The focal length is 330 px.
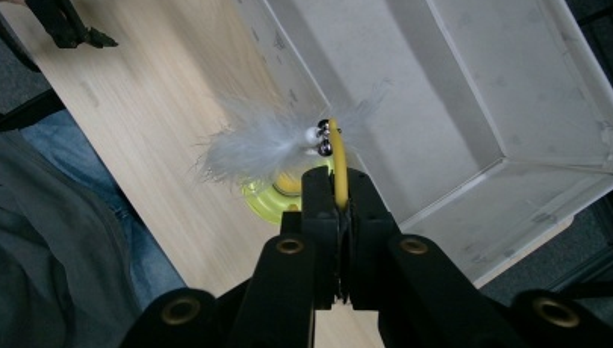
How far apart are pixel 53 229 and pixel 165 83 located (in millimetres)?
244

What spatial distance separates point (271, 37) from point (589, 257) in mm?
1593

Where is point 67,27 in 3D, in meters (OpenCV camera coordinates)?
(-0.267, -0.163, 0.362)

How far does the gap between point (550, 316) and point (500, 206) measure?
428 mm

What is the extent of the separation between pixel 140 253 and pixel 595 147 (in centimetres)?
63.6

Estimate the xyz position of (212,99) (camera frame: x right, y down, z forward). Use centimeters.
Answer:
(-13.7, -10.9, 47.9)

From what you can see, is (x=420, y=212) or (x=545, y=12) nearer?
(x=545, y=12)

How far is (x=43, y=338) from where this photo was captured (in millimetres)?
424

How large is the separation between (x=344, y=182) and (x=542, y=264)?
5.056 ft

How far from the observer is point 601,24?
4.151 ft

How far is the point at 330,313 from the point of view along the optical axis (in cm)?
51.6

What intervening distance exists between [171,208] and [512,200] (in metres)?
0.47

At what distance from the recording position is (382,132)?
50.9cm

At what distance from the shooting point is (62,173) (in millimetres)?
476

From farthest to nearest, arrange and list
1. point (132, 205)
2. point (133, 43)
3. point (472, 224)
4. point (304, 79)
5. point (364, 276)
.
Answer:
point (132, 205) > point (133, 43) > point (472, 224) > point (304, 79) > point (364, 276)

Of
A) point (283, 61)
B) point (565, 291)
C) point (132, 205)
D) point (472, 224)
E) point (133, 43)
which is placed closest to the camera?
point (283, 61)

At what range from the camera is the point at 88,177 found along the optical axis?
496mm

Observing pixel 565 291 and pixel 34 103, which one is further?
pixel 565 291

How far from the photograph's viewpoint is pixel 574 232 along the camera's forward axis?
1298mm

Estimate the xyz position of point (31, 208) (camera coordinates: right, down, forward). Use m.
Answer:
(-0.361, 0.045, 0.425)

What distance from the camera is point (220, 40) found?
0.48 meters

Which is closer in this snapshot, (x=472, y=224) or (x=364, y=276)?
(x=364, y=276)

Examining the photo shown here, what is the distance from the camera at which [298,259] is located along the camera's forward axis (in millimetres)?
69
